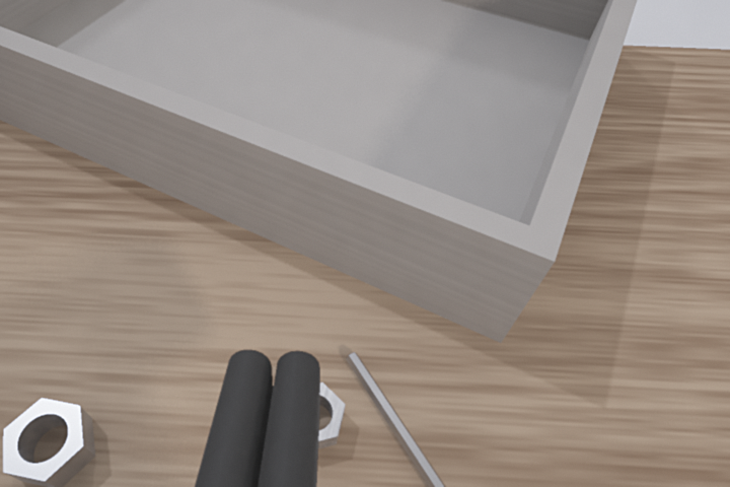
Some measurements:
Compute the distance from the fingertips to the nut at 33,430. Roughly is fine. Approximately 64 mm.
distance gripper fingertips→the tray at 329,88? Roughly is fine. Approximately 132 mm.
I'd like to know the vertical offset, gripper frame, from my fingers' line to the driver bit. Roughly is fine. Down: 27 mm.
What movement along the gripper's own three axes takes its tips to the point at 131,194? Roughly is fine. Left: 55 mm, up: 1 mm, forward: 82 mm.
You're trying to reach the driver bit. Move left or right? Right.
